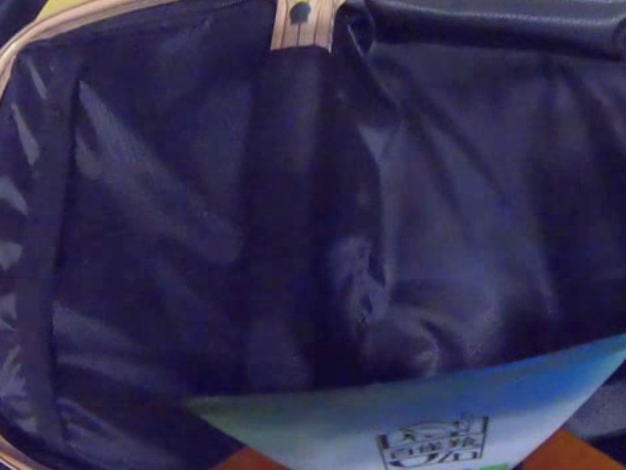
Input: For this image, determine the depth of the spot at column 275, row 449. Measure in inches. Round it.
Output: 3 in
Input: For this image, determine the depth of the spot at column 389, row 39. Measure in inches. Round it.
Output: 8 in
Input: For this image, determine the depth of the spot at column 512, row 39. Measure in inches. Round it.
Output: 7 in
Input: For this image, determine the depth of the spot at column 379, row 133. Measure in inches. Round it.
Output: 8 in
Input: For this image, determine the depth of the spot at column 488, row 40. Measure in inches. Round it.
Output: 7 in
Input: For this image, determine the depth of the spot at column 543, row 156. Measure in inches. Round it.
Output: 7 in
